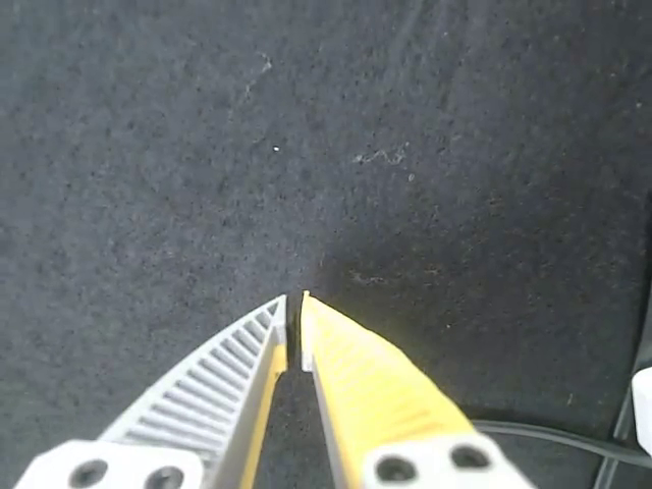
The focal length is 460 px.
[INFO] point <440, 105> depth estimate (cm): 12.9
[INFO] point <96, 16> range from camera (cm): 12.6
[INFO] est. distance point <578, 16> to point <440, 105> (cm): 4.2
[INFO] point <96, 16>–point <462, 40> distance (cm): 9.9
